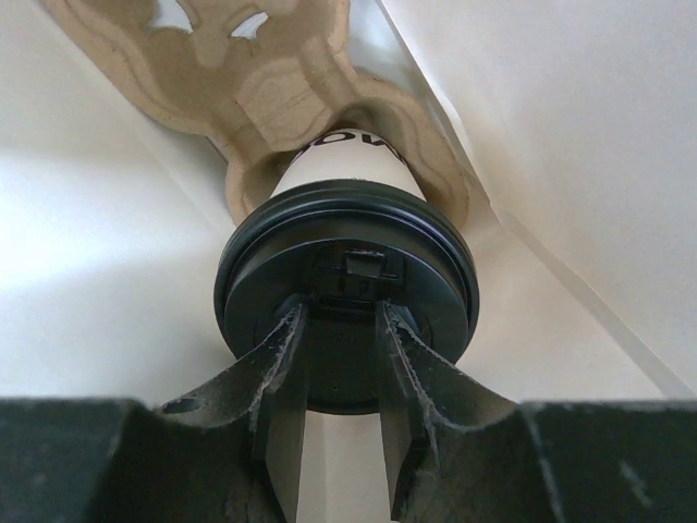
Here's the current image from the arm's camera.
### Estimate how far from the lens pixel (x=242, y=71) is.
about 22.3 centimeters

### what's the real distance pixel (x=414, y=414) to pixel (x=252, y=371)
about 3.5 centimeters

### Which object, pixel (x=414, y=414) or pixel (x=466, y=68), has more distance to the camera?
pixel (x=466, y=68)

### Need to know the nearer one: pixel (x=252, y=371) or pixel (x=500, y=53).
pixel (x=252, y=371)

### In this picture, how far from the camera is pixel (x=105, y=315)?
about 23.5 centimeters

